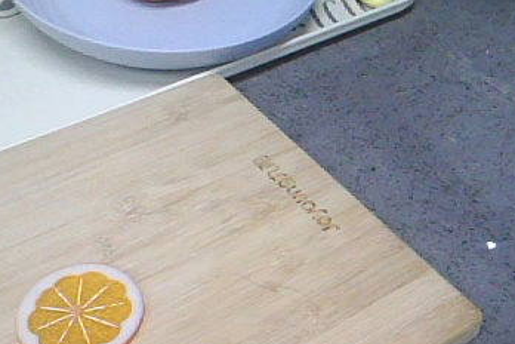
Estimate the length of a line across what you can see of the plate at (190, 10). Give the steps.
Actual span ~ 19.2 cm
Endpoints: (22, 10), (307, 10)
Span in pixels = 307 - 22 = 285 px
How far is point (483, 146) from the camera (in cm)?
43.5
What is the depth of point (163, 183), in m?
0.40
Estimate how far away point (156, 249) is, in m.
0.37
